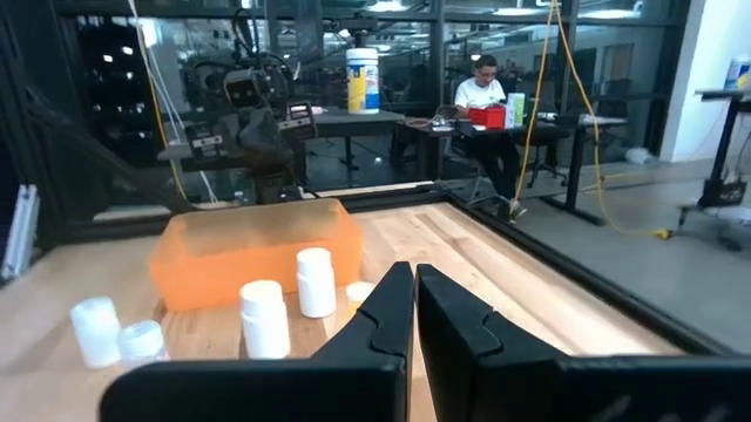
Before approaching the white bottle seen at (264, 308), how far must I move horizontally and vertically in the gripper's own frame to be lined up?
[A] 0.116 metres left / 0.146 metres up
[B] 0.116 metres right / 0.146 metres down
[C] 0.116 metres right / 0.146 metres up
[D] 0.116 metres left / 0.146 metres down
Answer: D
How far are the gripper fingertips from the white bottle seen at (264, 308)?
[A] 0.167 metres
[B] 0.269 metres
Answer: B
